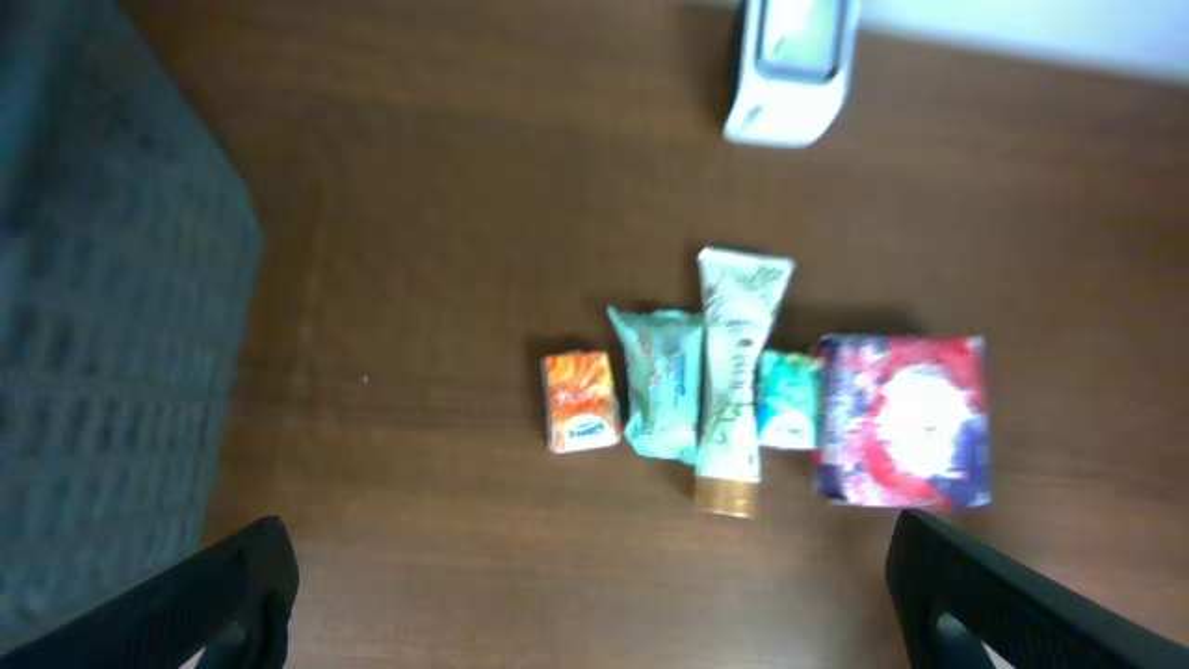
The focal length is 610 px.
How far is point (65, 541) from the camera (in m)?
0.27
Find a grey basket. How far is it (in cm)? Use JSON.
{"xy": [130, 233], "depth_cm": 28.9}
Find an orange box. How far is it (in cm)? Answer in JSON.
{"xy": [580, 387], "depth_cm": 47.1}
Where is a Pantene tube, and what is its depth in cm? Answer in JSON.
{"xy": [745, 277], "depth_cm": 49.9}
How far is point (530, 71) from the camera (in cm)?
54.1
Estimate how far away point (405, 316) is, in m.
0.49
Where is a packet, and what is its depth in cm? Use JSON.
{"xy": [662, 333], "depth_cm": 47.7}
